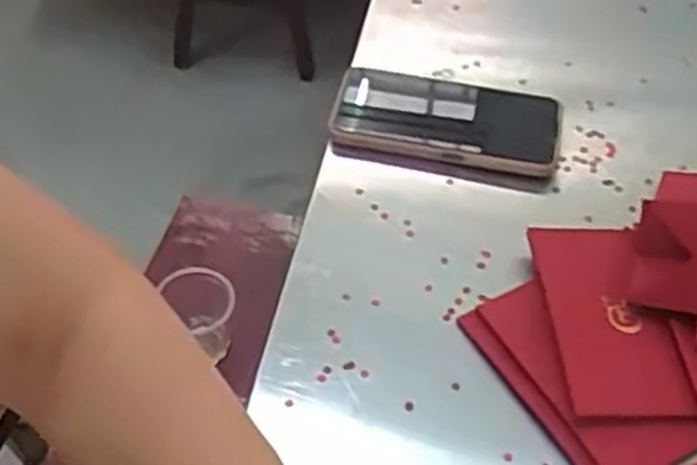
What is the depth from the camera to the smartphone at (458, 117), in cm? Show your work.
Edge pixels: (334, 103), (559, 142)
Real span across the line of sight ≈ 16.9 cm
Span in pixels = √((559 − 334)² + (142 − 103)²) = 228 px
Focal length ≈ 850 px
Depth = focal length × real span ÷ span in pixels = 850 × 16.9 ÷ 228 = 63.0 cm
